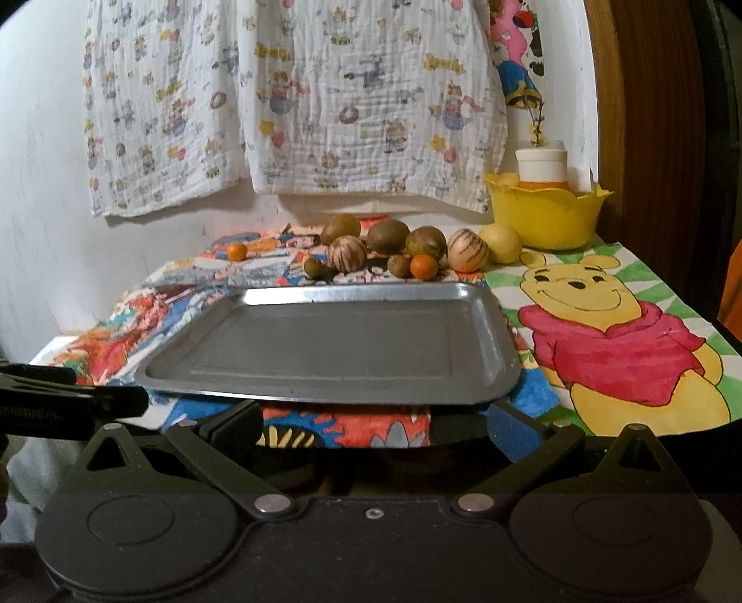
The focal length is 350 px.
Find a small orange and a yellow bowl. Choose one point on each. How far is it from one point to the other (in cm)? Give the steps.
Small orange: at (423, 266), depth ≈ 40.2 cm
Yellow bowl: at (552, 218), depth ≈ 41.6 cm
Gap across the image ≈ 20.0 cm
Depth gap = 41.6 − 40.2 = 1.4 cm
Straight-line distance = √(gap across the image² + depth gap²) = √(20.0² + 1.4²) = 20.0 cm
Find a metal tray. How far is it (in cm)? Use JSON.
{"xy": [431, 342], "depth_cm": 28.1}
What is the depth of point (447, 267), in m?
0.440
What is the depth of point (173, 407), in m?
0.223
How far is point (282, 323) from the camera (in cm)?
33.9
